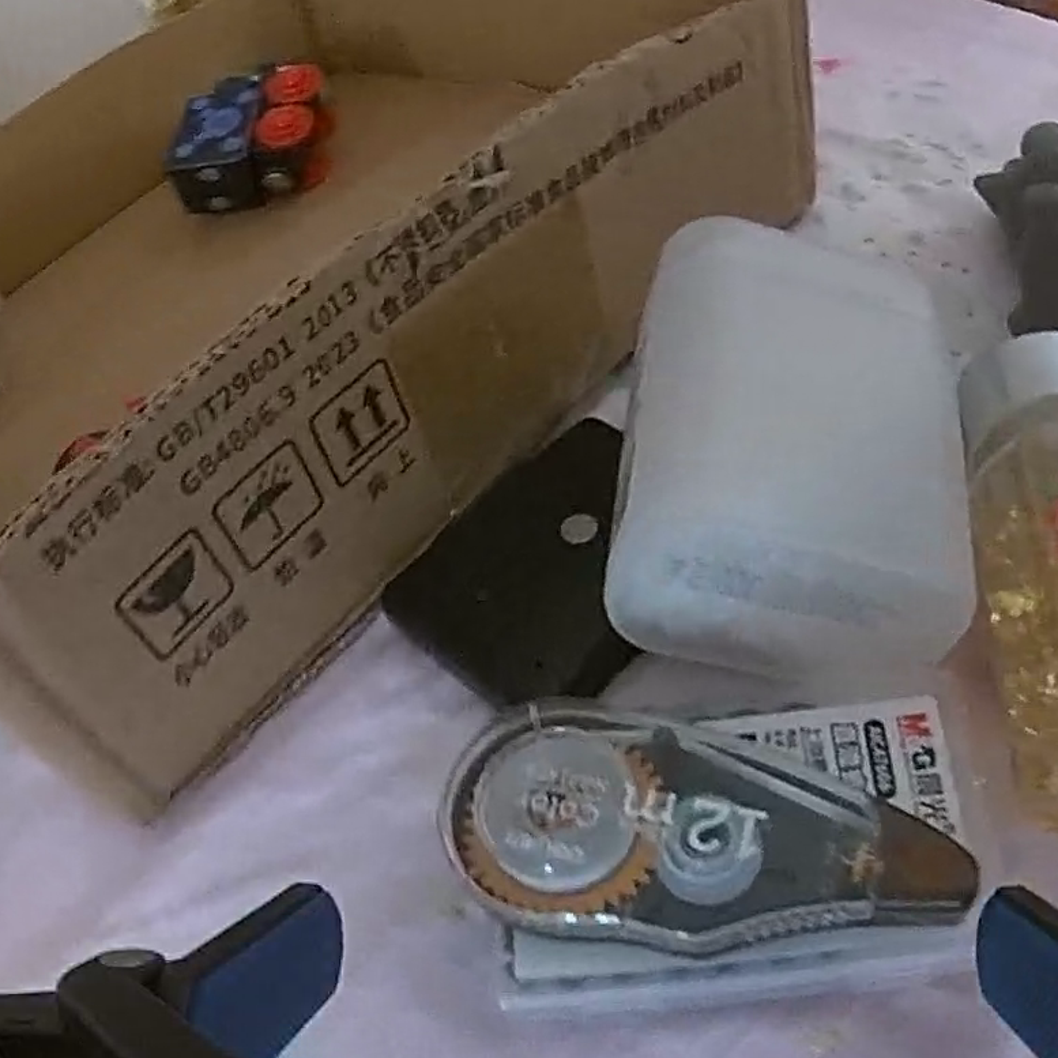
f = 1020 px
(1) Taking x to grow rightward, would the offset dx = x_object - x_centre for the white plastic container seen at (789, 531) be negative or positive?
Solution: positive
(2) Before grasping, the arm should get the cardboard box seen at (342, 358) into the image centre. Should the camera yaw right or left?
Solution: left
